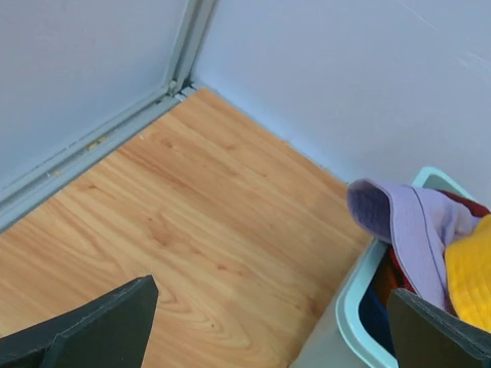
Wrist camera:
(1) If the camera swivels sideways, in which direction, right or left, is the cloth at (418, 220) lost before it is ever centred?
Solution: left
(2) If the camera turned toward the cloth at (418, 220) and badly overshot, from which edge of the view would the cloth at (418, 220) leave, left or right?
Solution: left
